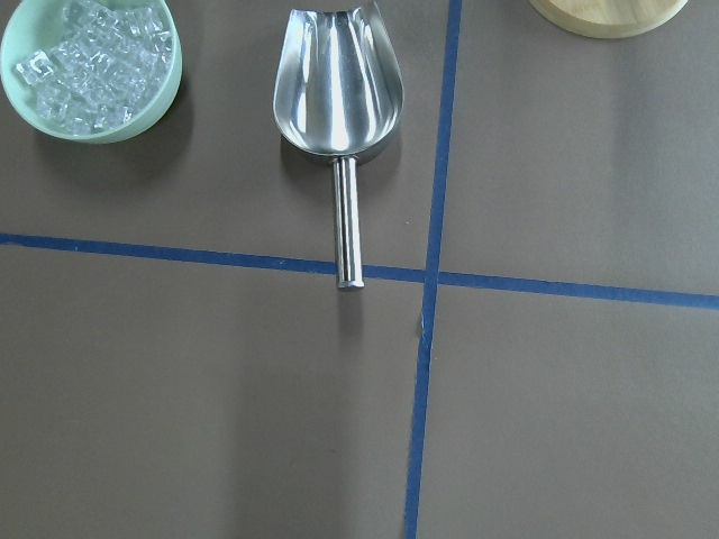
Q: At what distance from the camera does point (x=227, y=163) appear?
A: 42 centimeters
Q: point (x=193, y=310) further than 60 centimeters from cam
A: no
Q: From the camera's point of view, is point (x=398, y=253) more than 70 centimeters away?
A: no
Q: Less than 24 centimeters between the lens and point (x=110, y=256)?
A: no
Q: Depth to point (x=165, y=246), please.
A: 42 centimeters
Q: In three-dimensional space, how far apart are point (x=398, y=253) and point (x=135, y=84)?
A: 24 centimeters
